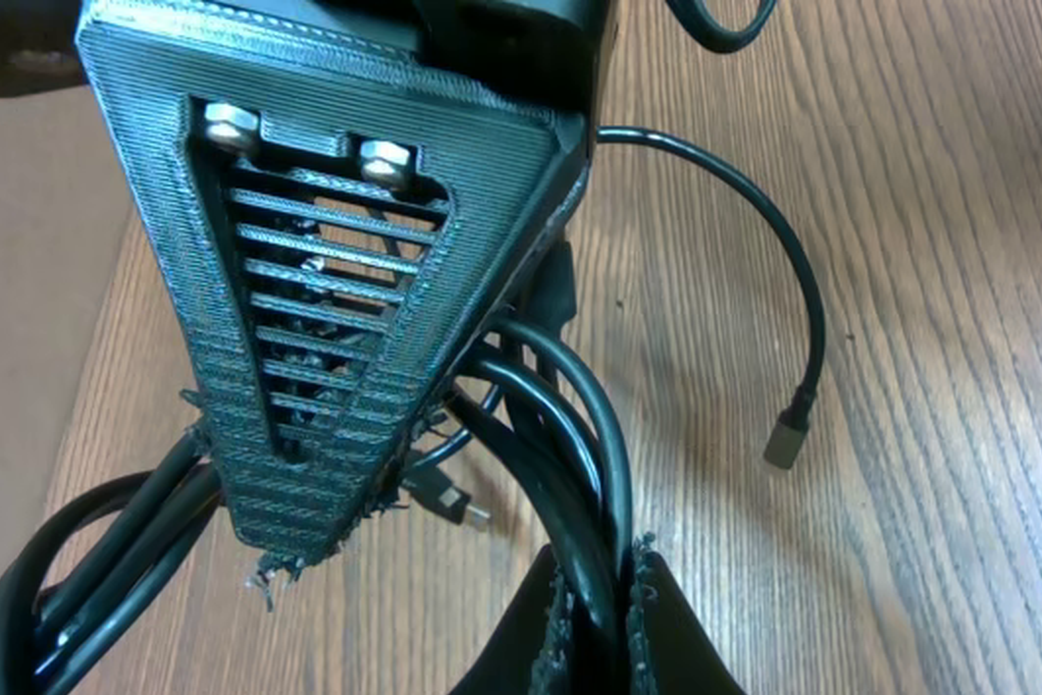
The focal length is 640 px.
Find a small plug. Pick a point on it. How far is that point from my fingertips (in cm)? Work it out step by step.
Where the fingertips would meet: pixel (608, 580), depth ≈ 9.5 cm
Small plug: pixel (783, 444), depth ≈ 29.1 cm
Ahead = object depth - fingertip depth = 29.1 - 9.5 = 19.6 cm
Right of the fingertips ≈ 7.8 cm
Down from the fingertips ≈ 0.7 cm
Distance = √(ahead² + right² + down²) = √(19.6² + 7.8² + 0.7²) = 21.1 cm
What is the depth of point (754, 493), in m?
0.292
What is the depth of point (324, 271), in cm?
8.7
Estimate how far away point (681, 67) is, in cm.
38.8
